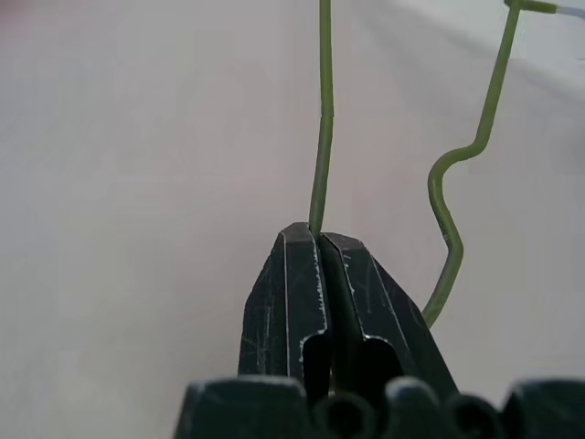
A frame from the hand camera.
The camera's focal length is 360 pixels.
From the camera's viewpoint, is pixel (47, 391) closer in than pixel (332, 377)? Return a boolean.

False

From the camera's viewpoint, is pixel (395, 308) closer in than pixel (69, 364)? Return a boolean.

True

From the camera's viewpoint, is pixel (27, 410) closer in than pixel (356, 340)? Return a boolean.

False

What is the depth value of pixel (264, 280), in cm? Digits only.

7.2

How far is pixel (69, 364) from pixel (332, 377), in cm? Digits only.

12.2

